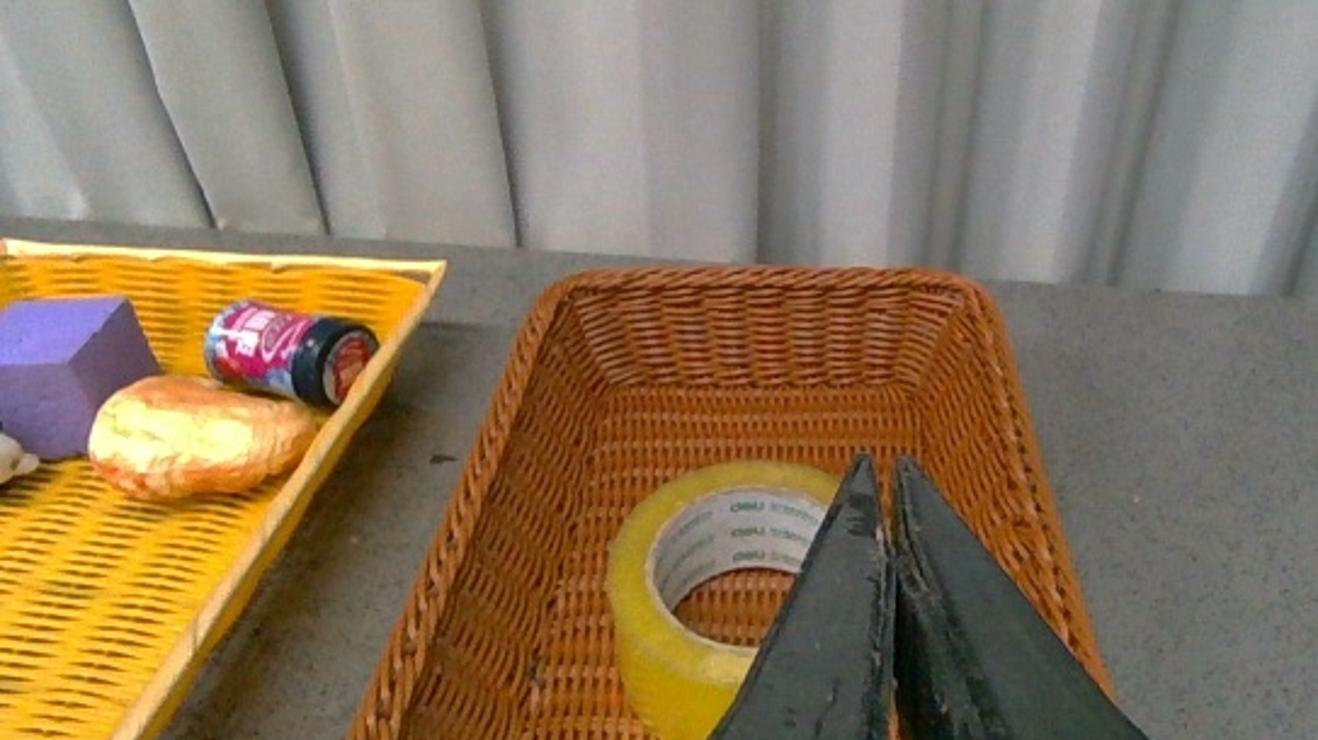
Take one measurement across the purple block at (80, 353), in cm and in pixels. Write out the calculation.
Real span ≈ 8.1 cm
Endpoints: (80, 299), (80, 454)
Apparent span = 454 − 299 = 155 px
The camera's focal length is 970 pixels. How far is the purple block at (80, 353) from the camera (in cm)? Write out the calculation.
Distance = focal length × real span / apparent span = 970 × 8.1 / 155 = 50.7 cm
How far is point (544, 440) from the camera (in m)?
0.457
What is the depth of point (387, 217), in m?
0.692
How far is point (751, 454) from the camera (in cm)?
49.0
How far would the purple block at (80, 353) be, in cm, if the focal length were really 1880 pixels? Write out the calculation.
Distance = focal length × real span / apparent span = 1880 × 8.1 / 155 = 98.2 cm
